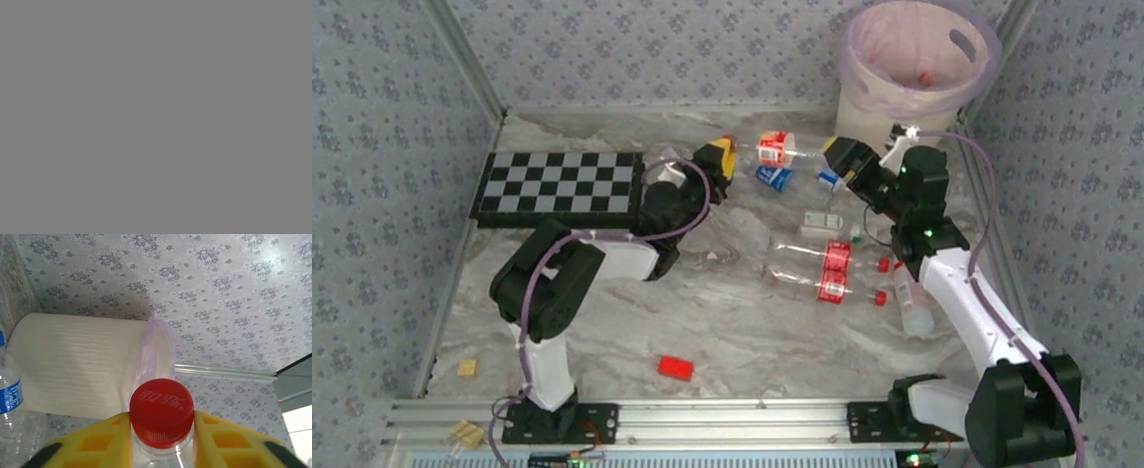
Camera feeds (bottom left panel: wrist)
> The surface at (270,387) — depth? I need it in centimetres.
89.3 centimetres
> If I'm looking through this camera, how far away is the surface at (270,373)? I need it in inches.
35.6 inches
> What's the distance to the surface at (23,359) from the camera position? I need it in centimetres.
33.9 centimetres
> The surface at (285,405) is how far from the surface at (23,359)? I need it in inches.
107.2 inches
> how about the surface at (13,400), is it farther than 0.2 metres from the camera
Yes
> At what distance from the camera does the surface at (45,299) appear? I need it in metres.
0.488 metres
